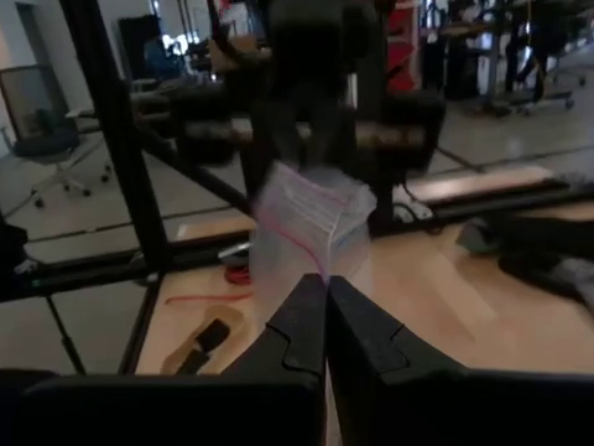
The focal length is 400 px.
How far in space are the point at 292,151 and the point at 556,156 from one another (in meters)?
3.311

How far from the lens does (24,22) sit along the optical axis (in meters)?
4.197

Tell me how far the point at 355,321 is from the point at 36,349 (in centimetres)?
200.0

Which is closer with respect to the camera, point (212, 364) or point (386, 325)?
point (386, 325)

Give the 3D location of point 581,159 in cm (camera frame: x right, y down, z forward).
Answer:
(197.5, -44.3, 285.0)

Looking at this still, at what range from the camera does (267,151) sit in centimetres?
26.8

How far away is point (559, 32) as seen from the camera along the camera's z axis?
3784 mm

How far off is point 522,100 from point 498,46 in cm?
64.9

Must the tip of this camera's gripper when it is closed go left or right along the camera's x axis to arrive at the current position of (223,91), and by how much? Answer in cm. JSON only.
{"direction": "left", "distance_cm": 5.7}

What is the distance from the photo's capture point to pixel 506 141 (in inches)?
133.26

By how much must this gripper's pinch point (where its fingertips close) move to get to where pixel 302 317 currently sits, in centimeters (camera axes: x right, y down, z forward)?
(-0.6, -0.1, -3.2)

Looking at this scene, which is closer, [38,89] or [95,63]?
[95,63]

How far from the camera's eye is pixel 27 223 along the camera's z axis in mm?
3100

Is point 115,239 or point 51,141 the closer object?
point 115,239

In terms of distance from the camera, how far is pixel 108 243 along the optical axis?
8.562 feet

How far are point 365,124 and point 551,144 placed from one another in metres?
3.553

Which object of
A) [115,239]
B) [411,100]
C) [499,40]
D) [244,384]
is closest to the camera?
[244,384]

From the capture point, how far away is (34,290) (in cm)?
62.9

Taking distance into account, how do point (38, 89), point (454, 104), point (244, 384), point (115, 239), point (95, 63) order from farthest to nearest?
point (454, 104), point (38, 89), point (115, 239), point (95, 63), point (244, 384)

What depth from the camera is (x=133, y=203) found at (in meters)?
0.582

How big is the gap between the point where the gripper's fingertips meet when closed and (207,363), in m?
0.368

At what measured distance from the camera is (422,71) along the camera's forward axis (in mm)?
4874

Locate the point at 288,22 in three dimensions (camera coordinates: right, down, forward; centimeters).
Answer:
(-0.5, -12.3, 24.7)

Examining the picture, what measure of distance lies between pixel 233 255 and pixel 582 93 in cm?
513.9

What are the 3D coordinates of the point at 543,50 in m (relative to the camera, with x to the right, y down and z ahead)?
(2.367, -1.658, 3.924)

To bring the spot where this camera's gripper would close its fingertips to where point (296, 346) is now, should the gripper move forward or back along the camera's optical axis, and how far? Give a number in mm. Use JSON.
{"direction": "back", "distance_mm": 43}

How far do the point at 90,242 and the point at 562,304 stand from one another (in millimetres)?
2784
